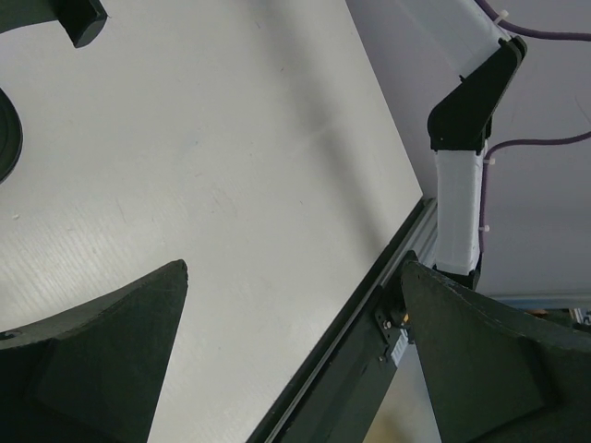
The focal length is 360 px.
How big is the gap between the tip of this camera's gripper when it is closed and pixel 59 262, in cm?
23.5

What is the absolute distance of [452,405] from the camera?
10.1cm

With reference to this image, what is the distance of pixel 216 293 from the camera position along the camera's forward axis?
0.388 meters

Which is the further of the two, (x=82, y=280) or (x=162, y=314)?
(x=82, y=280)

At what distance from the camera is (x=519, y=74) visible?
2.128ft

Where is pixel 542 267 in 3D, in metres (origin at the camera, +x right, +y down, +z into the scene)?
(0.550, 0.089, 0.803)

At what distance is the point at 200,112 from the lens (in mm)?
411

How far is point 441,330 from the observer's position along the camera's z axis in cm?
10.8

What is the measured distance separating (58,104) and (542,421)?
0.373m

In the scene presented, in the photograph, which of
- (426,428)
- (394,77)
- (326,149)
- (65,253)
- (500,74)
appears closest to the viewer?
(65,253)

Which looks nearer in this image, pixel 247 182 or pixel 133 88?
pixel 133 88

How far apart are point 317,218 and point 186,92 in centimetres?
24.1

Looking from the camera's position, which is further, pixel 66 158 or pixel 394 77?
pixel 394 77

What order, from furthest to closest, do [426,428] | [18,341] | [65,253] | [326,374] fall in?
[426,428], [326,374], [65,253], [18,341]

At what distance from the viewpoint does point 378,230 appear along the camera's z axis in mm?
649

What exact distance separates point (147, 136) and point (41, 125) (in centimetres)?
9.0

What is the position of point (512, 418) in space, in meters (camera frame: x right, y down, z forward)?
(0.044, 0.039, 0.073)

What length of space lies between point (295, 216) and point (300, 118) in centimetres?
15.3

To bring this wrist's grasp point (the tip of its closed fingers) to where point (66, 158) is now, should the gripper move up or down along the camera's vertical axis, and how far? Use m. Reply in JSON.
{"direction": "up", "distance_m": 0.076}

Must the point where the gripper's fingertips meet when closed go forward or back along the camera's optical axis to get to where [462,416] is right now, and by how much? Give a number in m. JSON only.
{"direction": "back", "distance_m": 0.054}

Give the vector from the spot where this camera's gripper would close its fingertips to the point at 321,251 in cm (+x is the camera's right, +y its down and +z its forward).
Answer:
(3.7, 1.8, 37.6)

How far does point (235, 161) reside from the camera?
1.430 feet

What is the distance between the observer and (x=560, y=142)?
66.9 cm

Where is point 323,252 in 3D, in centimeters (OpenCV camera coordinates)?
(3.8, 3.6, 52.8)

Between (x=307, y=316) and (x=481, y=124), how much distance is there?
12.49 inches

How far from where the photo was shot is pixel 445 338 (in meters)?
0.106

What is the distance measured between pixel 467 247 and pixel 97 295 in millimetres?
461
